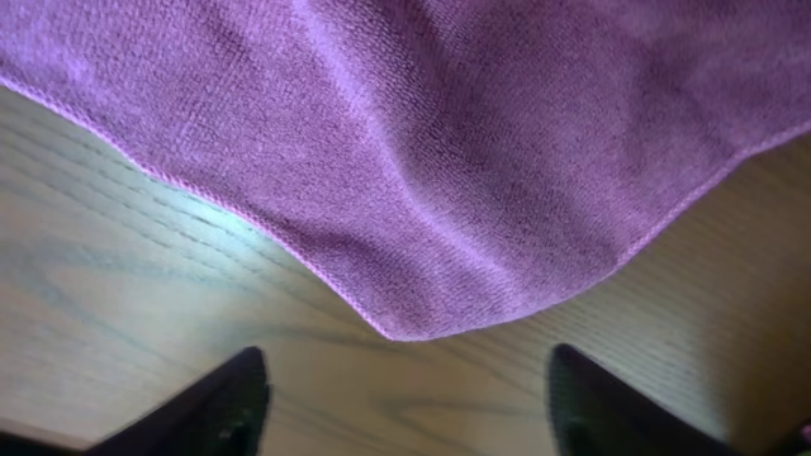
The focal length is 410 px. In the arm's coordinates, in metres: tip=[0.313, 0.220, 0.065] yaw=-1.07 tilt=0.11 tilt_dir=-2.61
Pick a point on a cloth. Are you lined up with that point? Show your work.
Cloth: pixel (463, 145)
Going straight down, the gripper lands at: (402, 223)
Offset right in the picture ≈ 0.021 m
Offset up in the picture ≈ 0.031 m
Picture right, in the arm's axes = (cos(yaw), sin(yaw)) = (cos(-1.07), sin(-1.07)) = (0.480, -0.877)
Picture up, in the arm's axes = (-sin(yaw), cos(yaw)) = (0.877, 0.480)
Move = offset right × picture right + offset up × picture up = 0.021 × (0.480, -0.877) + 0.031 × (0.877, 0.480) = (0.037, -0.004) m
Target = tip + move = (0.313, 0.220) + (0.037, -0.004) = (0.350, 0.216) m
Distance to move = √(0.037² + (-0.004)²) = 0.037 m
Lined up (within 0.02 m)? 0.037 ≥ 0.02, so no
